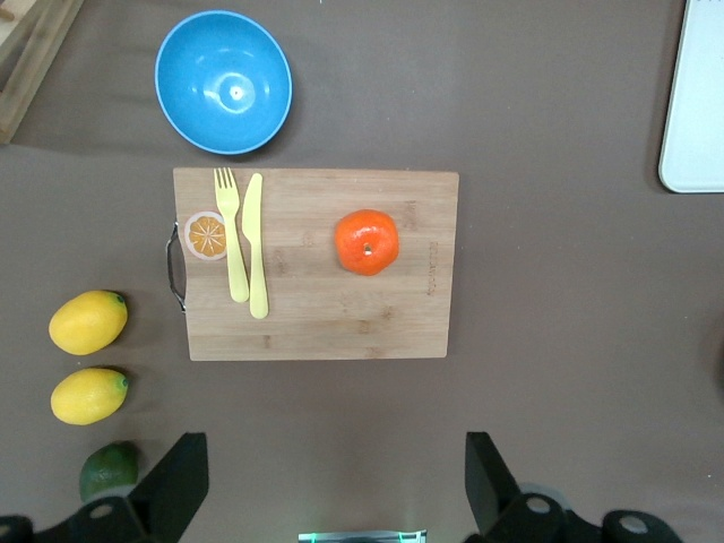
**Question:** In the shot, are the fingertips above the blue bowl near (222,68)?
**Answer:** No.

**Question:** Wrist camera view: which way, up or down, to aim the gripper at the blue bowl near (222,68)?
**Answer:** In the wrist camera image, pointing straight at the blue bowl requires the gripper to move up.

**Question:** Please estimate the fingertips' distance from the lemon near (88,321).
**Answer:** The gap from the gripper tips to the lemon near (88,321) is around 44.1 cm.

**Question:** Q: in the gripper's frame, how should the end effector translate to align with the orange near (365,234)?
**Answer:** To aim the arm at the orange near (365,234), jog it 1.0 cm right and 8.0 cm up.

